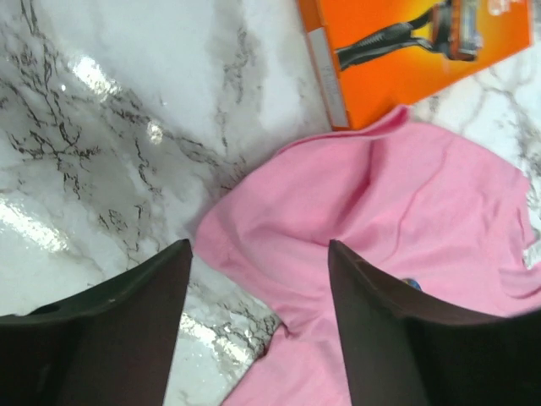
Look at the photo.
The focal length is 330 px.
<question>Compute the depth of point <292, 37> in camera coordinates. (Unit: mm)</question>
<answer>203 millimeters</answer>
<question>Please compute the straight-line distance between point <245, 377> and point <368, 342>. (Unit: mm)</question>
<answer>185 millimeters</answer>
<question>Report the point-to-point distance between point <254, 209> and point <292, 37>. (Unit: mm)</question>
<answer>110 millimeters</answer>
<question>Point <350, 188> closer than 110 millimeters to the lens?</question>
<answer>no</answer>
<question>Checking: how far is point <339, 140> from point <350, 188> in mm?</question>
<answer>38 millimeters</answer>
<question>Say which is more distant from the camera: point <339, 140> or point <29, 20>.</question>
<answer>point <339, 140></answer>
<question>Compared with point <368, 342>, is point <254, 209> farther from the camera?</question>
<answer>yes</answer>
